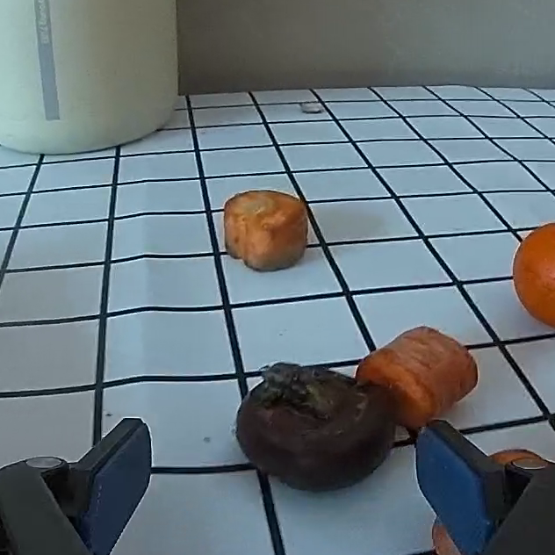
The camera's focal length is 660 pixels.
The dark round fruit less wide than 10 cm?
yes

Estimate depth: the dark round fruit.
16.8 cm

